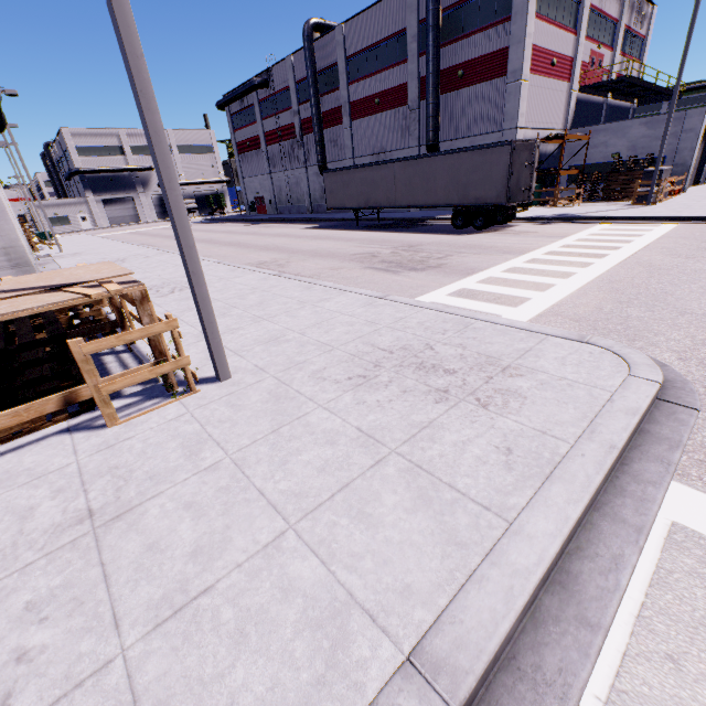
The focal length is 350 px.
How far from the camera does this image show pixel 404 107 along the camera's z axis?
1118 inches

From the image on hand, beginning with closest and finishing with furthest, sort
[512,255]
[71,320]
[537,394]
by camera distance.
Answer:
[537,394], [71,320], [512,255]

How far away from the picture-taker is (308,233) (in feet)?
82.8

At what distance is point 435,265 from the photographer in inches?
487

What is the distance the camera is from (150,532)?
301 centimetres

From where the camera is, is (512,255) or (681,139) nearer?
(512,255)

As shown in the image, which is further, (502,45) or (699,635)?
(502,45)

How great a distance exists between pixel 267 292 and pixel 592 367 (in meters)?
7.92

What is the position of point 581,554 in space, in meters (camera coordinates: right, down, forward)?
(1.75, 1.54, 2.70)

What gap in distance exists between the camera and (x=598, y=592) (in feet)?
8.03

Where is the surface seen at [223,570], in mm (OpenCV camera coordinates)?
(-968, 1627, 2637)

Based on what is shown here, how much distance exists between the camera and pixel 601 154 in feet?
86.8

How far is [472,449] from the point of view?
11.7 feet

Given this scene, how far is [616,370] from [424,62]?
30.4 metres

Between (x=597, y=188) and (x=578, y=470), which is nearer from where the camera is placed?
(x=578, y=470)

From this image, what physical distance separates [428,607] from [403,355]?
3700mm

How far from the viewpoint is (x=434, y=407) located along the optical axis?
14.0ft

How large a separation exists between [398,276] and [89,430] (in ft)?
29.9

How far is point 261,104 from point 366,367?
159 ft

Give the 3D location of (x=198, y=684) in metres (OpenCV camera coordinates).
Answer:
(-0.89, 1.91, 2.03)

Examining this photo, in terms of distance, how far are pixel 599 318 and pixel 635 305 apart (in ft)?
3.94

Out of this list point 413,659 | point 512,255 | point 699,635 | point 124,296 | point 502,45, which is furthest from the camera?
point 502,45

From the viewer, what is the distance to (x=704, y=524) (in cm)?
290
